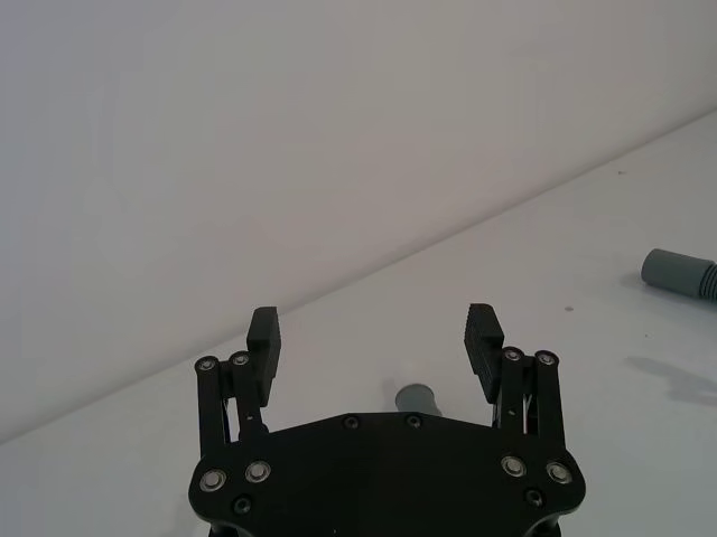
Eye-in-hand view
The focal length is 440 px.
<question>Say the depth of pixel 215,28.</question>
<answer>27.4 centimeters</answer>
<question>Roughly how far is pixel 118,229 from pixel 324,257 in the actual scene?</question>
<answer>16.7 centimeters</answer>
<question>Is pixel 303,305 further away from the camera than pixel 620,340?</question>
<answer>Yes</answer>
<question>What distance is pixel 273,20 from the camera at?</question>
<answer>28.8 centimeters</answer>
